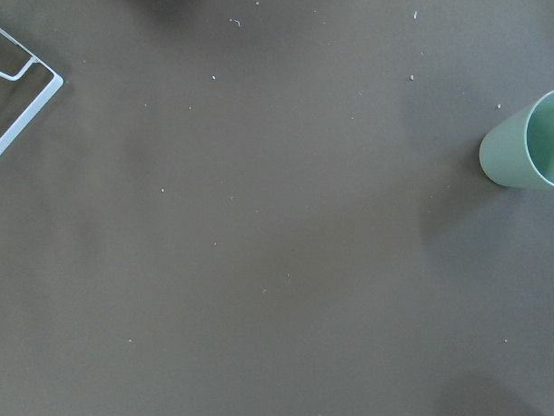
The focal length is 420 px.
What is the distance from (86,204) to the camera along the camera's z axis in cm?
36.8

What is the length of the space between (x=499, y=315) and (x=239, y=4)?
368mm

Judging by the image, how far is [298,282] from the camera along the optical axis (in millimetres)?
374

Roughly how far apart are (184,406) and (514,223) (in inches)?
13.25

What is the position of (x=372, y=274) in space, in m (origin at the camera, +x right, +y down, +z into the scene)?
(0.086, 0.060, 0.378)

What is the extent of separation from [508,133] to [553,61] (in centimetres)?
12.4

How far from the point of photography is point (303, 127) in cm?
38.2

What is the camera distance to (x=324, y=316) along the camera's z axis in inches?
14.71

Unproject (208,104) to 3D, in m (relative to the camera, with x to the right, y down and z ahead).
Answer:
(-0.061, -0.092, 0.379)

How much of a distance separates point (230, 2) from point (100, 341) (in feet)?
1.059

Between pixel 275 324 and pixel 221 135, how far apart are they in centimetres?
17.4

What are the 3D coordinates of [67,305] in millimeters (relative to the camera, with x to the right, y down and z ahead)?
(-180, 84, 363)

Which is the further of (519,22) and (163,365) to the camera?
(519,22)

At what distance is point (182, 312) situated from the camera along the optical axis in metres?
0.368

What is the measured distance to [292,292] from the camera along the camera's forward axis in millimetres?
373

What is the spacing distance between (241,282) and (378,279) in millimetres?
122

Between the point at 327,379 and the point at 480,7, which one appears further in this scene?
the point at 480,7

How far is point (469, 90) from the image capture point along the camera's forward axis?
0.392m

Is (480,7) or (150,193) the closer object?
(150,193)

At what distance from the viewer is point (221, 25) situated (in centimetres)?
38.3

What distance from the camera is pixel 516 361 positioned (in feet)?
1.247
